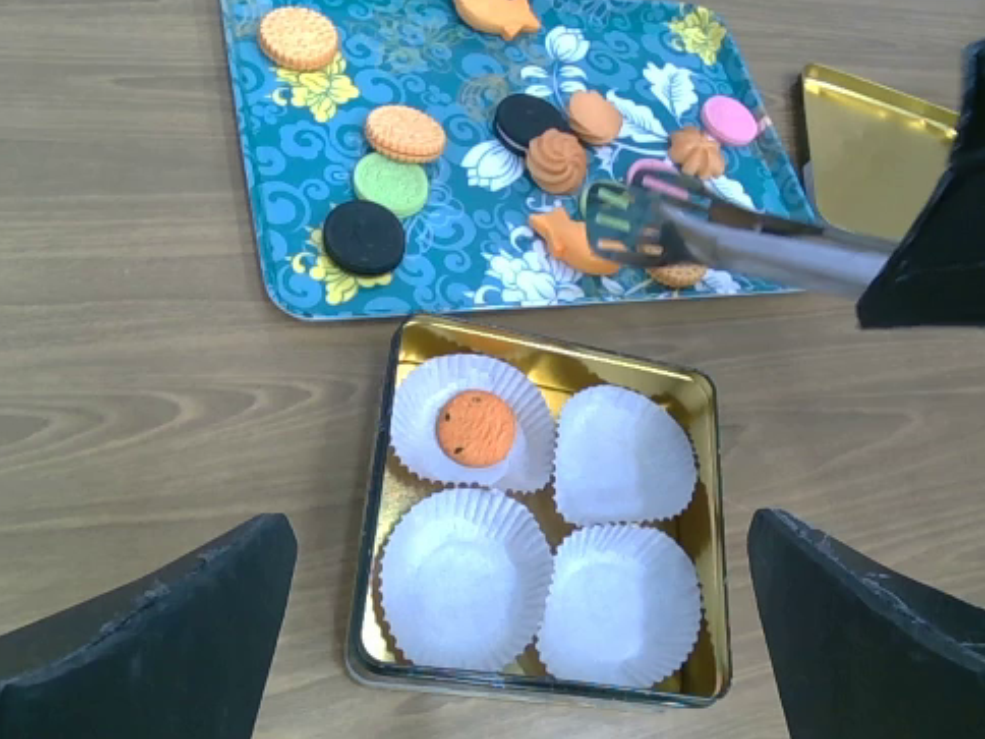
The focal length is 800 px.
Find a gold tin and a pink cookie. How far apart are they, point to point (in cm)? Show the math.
Gold tin: pixel (564, 369), depth ≈ 42.9 cm
Pink cookie: pixel (727, 117), depth ≈ 58.0 cm
Gap across the image ≈ 23.5 cm
Depth gap = 58.0 − 42.9 = 15.1 cm
Total distance = √(gap across the image² + depth gap²) = √(23.5² + 15.1²) = 27.9 cm
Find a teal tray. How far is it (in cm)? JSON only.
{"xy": [654, 55], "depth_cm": 59.4}
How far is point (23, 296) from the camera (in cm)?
38.1
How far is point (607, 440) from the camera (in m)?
0.44
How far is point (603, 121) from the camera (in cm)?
52.4
